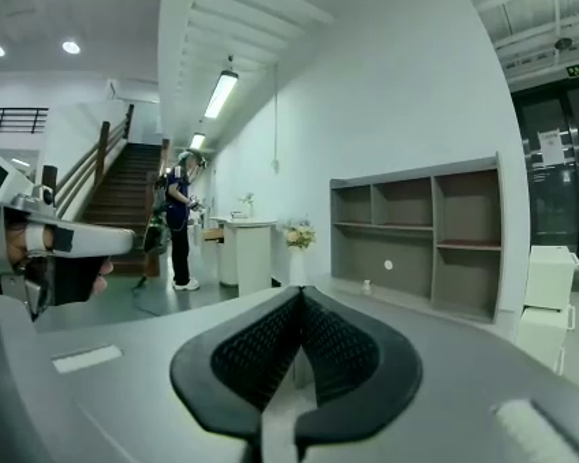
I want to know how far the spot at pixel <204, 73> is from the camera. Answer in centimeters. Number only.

206.3

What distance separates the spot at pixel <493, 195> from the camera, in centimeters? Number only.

56.9

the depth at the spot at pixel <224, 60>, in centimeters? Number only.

184.5

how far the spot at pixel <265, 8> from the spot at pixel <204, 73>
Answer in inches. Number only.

51.3

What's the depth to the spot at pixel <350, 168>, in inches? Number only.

47.5

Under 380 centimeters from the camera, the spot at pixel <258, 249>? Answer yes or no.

Yes.

